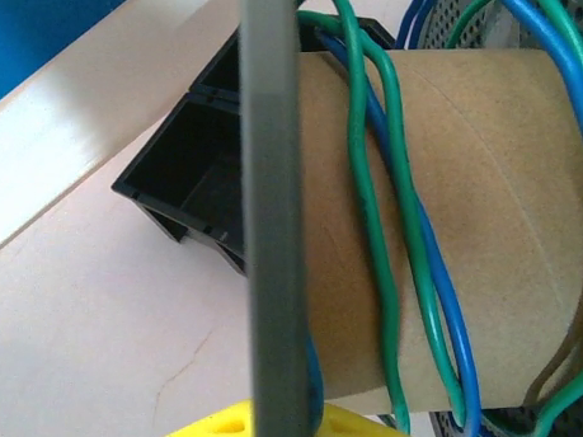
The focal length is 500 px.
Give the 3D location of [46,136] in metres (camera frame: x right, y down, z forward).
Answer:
(-0.268, -0.090, 0.542)

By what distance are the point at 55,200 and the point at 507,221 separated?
23.14 inches

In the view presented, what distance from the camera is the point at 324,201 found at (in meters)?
0.09

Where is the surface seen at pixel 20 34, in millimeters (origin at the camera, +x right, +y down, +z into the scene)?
(-258, -175, 475)

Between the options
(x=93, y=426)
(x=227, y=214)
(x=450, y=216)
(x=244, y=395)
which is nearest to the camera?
(x=450, y=216)

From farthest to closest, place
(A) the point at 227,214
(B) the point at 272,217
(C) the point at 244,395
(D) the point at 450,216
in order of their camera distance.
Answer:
(A) the point at 227,214
(C) the point at 244,395
(D) the point at 450,216
(B) the point at 272,217

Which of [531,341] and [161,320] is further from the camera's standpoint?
[161,320]

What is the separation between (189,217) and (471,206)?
12.72 inches

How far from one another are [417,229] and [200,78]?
1.418 feet

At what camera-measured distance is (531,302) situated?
9.3 cm

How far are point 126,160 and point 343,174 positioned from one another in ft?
1.74

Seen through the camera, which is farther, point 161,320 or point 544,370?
point 161,320

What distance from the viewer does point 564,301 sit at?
9.3cm

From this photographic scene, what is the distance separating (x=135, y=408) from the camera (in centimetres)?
40.7

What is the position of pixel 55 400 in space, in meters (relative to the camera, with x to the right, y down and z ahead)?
(-0.214, 0.165, 0.436)

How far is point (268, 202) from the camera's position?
0.141 ft

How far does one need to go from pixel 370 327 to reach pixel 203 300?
1.199ft

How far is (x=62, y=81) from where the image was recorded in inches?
20.52

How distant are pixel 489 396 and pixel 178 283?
0.39 meters

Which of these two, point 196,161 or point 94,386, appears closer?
point 94,386

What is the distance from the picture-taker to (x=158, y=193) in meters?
0.48

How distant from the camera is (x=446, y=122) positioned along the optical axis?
0.321 feet

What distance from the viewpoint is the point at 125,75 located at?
55.7 cm
